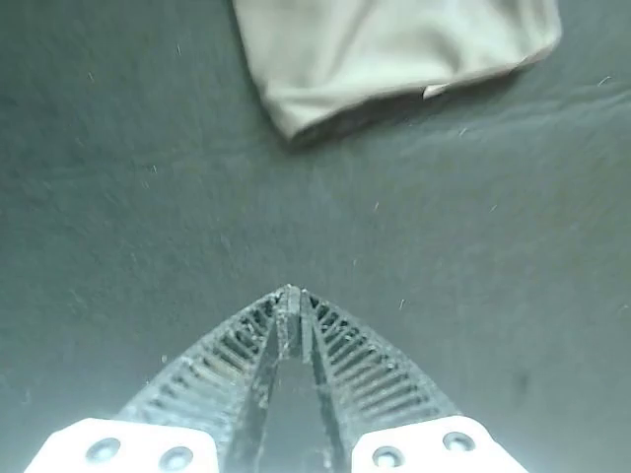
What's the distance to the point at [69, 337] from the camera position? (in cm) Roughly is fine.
28
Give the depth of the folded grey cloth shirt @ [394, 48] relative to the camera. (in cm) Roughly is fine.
26
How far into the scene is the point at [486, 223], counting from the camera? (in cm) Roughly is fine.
29
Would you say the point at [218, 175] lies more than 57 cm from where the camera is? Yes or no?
No.
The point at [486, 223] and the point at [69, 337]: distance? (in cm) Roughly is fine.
27
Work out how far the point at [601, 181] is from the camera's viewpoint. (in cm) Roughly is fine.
29
